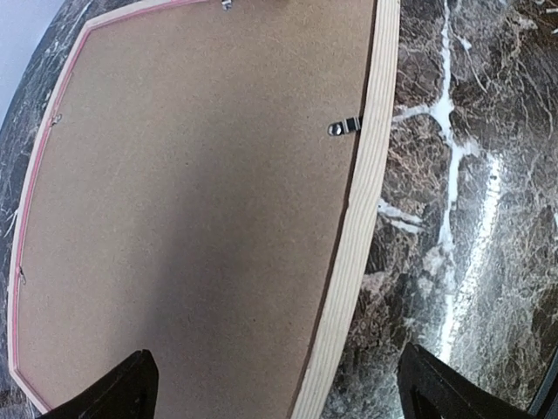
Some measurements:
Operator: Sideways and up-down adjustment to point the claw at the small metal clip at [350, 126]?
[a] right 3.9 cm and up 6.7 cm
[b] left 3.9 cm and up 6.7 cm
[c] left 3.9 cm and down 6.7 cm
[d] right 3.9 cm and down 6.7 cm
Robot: a
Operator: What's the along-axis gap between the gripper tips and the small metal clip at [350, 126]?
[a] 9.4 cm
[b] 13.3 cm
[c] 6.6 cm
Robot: a
